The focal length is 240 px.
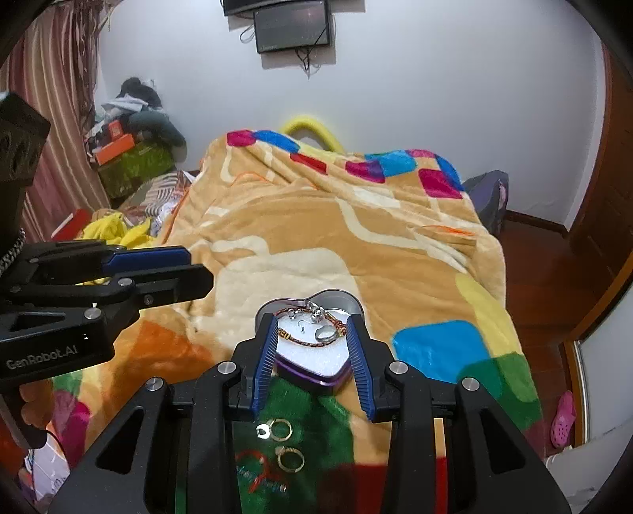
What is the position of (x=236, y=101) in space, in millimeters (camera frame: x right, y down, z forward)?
(-434, -967, 1200)

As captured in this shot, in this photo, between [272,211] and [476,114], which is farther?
[476,114]

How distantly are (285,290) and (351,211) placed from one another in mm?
161

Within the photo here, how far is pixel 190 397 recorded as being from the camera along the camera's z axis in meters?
0.065

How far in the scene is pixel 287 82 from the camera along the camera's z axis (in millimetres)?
1080

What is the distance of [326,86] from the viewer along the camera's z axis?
3.477 ft

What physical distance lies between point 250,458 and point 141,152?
1741 millimetres

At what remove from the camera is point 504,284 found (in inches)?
14.24

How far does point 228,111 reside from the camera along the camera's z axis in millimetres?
1254

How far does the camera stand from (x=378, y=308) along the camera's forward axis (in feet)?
0.818

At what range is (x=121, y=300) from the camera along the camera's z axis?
0.074m

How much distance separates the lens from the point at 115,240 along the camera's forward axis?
54.1 centimetres

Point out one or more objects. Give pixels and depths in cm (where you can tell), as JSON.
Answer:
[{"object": "braided bracelet", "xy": [305, 341]}, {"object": "red cord bracelet", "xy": [257, 473]}, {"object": "small silver charm", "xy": [315, 309], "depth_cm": 23.1}, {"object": "silver ring", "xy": [325, 335]}]

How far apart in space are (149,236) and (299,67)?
113.4 cm

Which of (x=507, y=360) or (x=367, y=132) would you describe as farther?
(x=367, y=132)

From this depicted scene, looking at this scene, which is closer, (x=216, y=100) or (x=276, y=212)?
(x=276, y=212)

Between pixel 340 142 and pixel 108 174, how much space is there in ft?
5.132

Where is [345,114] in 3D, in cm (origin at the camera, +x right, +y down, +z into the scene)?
(20.6, -80.2, 115.4)
